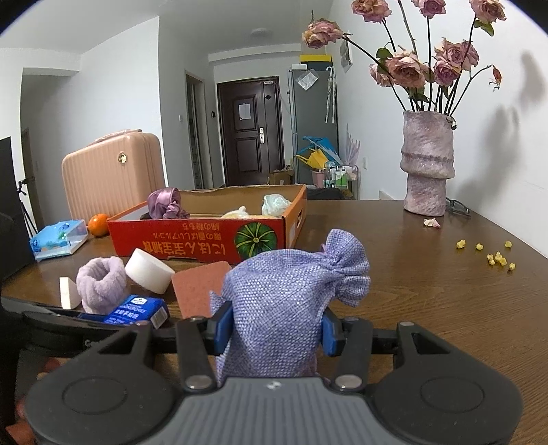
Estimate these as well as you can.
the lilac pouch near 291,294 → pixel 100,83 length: 3.70 m.
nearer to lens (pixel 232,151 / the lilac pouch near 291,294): The lilac pouch near 291,294.
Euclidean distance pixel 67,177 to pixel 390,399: 0.83 m.
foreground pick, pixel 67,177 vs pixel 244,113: Pixel 67,177.
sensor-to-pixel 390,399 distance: 0.05 m.
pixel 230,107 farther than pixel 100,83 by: 2.11 m.
